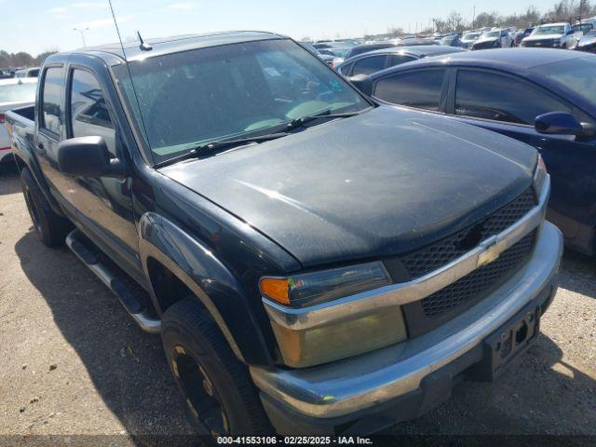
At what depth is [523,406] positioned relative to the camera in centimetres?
248

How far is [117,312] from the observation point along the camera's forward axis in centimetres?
374

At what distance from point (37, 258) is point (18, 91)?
490 centimetres

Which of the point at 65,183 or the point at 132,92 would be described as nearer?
the point at 132,92

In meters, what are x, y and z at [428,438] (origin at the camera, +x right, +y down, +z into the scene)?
(0.64, 1.05, 2.34)

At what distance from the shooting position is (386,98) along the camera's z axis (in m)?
5.12

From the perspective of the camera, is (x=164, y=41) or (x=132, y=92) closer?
(x=132, y=92)

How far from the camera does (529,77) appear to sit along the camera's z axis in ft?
12.5

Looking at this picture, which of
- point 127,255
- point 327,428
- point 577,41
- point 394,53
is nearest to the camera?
point 327,428

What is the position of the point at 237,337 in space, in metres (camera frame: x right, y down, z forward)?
(-0.23, 0.44, 1.83)

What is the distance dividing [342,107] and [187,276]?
1.69 m

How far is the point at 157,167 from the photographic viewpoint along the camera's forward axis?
2.39m

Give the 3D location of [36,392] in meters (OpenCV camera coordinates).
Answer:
(-1.62, 1.05, 2.97)

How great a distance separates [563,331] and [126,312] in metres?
3.09

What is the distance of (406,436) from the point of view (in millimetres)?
2355

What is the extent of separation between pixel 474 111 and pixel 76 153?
3.32 m

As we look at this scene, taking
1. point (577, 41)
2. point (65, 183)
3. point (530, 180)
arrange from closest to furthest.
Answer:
point (530, 180), point (65, 183), point (577, 41)

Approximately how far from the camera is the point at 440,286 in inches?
70.6

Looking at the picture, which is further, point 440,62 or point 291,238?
point 440,62

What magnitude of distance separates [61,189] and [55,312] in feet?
3.26

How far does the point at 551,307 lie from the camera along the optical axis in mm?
3277

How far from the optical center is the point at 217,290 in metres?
1.86

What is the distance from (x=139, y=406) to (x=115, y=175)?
4.38ft
